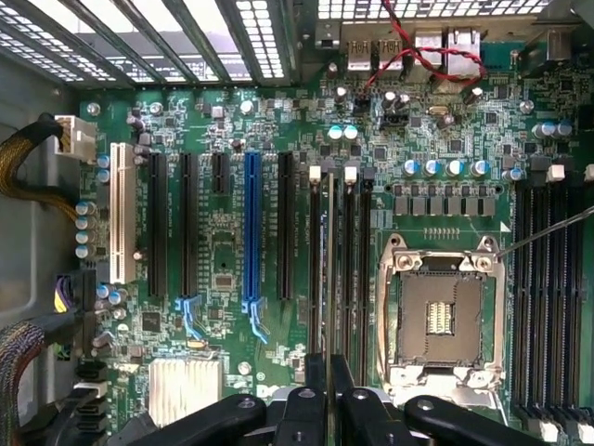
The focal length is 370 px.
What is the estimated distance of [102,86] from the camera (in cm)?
23.1

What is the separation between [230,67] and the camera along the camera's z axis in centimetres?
20.7

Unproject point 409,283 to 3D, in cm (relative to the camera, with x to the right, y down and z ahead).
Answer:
(7.0, 3.5, 22.5)

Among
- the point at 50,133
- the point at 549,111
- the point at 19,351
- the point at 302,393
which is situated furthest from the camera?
the point at 549,111

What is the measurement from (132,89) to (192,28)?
94 millimetres

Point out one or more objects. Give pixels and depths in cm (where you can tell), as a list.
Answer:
- motherboard (222, 250): 23.4 cm
- ram (329, 269)

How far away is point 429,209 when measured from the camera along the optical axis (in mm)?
221

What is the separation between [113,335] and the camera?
0.24 meters

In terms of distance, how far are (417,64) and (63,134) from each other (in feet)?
0.66

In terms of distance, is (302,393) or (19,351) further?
(19,351)

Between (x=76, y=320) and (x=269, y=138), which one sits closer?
(x=76, y=320)

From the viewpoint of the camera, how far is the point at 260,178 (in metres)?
0.23

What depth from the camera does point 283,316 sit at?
0.23 meters

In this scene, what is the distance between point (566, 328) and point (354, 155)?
6.57 inches

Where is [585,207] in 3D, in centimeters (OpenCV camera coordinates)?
(17.5, -1.2, 21.8)

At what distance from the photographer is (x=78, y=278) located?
221 millimetres

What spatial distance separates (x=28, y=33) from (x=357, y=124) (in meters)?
0.17

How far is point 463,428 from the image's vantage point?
83 mm
